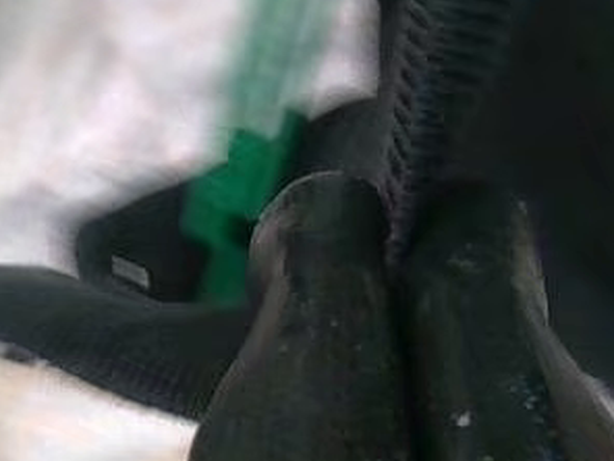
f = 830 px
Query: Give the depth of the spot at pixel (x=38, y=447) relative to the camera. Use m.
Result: 0.829 m
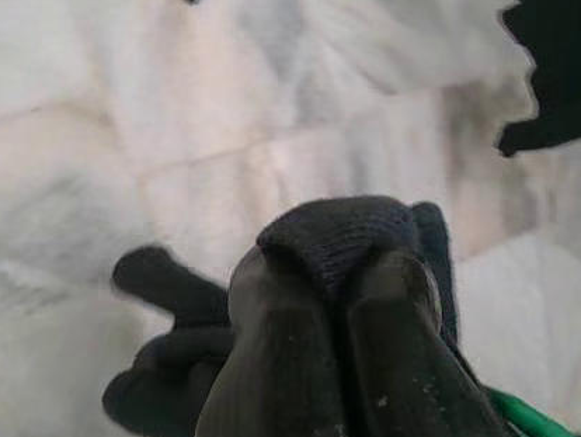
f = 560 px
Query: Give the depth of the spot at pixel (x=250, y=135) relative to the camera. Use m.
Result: 0.800 m
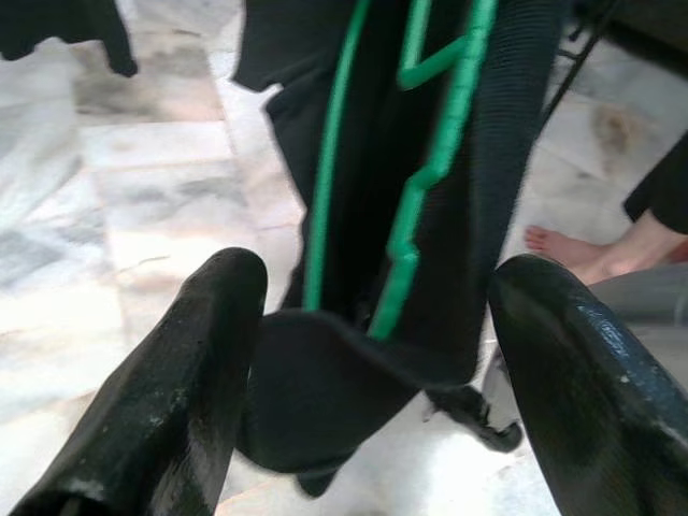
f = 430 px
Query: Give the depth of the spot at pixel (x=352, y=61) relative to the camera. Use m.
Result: 0.170 m
